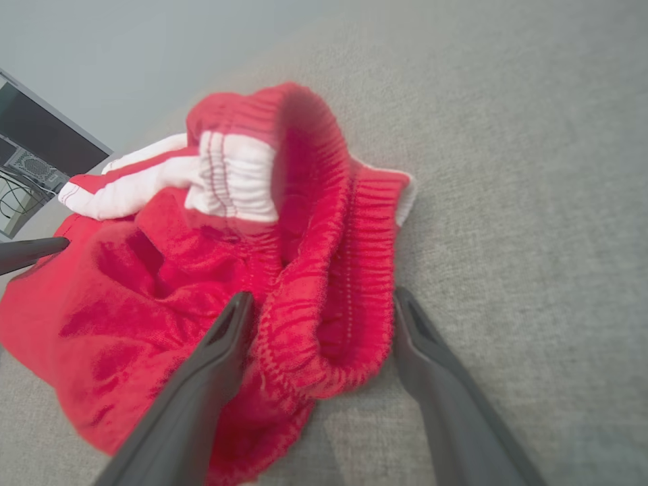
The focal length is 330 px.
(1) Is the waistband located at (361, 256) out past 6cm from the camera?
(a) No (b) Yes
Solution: b
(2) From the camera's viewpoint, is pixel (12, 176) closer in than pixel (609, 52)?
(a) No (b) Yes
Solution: a
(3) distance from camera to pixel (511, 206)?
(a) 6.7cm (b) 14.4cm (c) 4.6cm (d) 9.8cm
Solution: d
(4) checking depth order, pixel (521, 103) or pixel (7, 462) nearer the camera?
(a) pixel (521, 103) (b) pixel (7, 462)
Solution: a
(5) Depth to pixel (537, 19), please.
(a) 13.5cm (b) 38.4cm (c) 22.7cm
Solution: a
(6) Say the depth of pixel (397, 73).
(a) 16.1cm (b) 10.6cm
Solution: a
